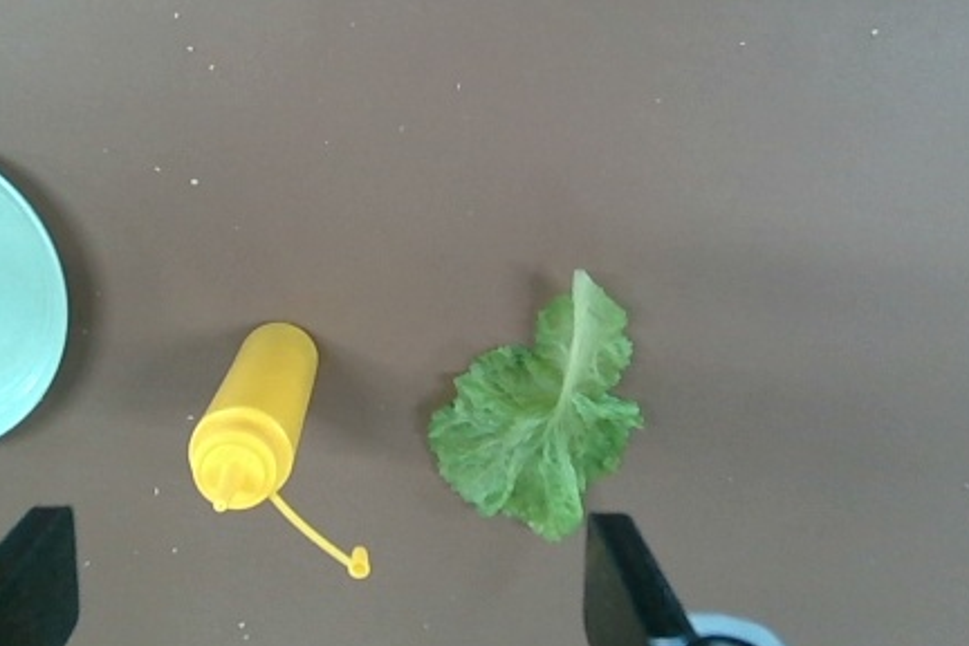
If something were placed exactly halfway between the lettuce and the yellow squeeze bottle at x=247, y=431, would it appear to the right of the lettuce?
No
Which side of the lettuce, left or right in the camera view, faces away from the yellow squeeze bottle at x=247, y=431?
Right
